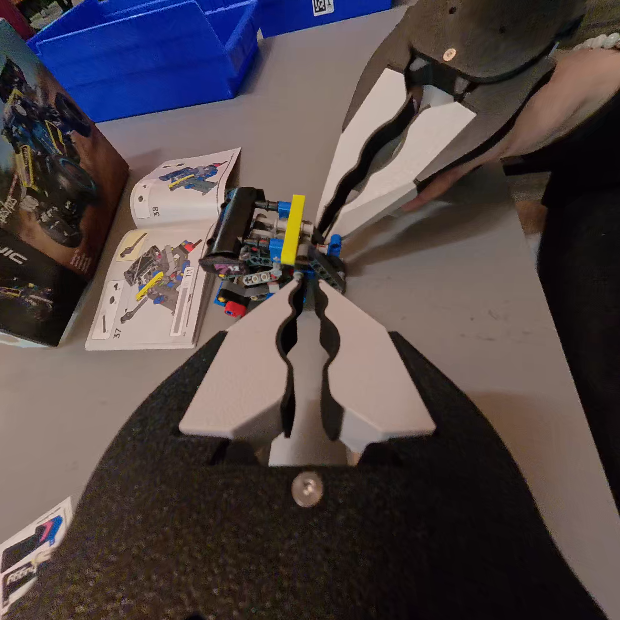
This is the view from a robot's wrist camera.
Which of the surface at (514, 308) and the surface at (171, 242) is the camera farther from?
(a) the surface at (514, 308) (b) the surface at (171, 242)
b
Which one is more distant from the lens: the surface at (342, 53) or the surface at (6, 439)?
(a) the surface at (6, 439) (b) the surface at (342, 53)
b
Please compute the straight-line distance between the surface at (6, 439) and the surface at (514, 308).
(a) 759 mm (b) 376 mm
b
